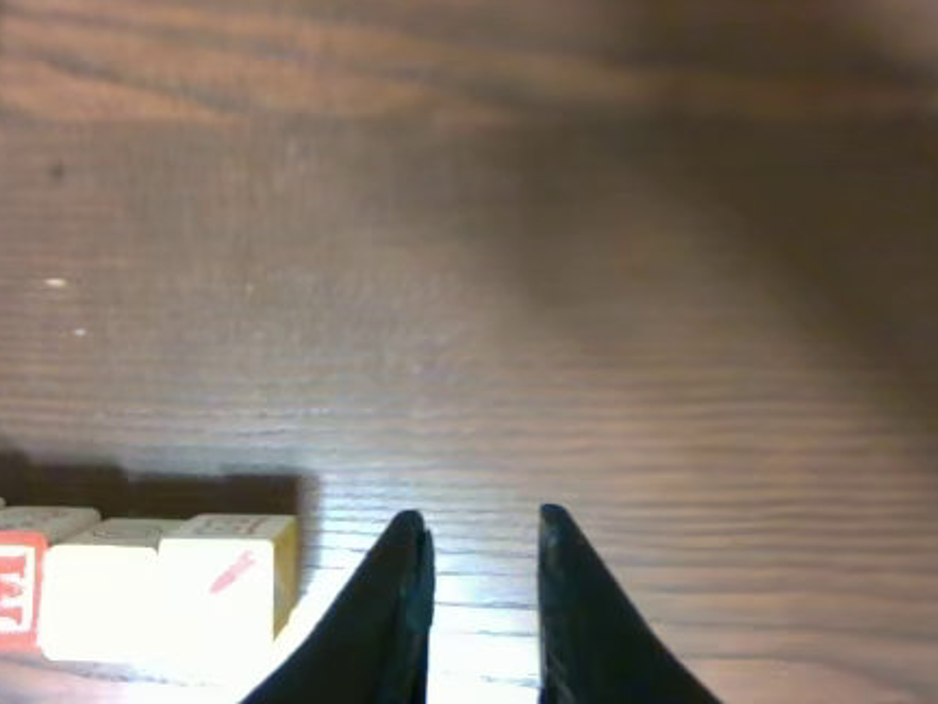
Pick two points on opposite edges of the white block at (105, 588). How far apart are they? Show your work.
Actual size ~ 3.1 cm
Opposite edges: (44, 585), (159, 592)
Size in the image = sqrt((159 - 44)**2 + (592 - 585)**2) = 115 px
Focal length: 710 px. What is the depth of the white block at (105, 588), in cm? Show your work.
Depth = focal length * actual size / size in the image = 710 * 3.1 / 115 = 19.1 cm
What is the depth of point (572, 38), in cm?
22.6
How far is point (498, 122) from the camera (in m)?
0.225
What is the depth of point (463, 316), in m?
0.222
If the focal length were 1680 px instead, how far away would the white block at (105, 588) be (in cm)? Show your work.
Depth = focal length * actual size / size in the image = 1680 * 3.1 / 115 = 45.3 cm
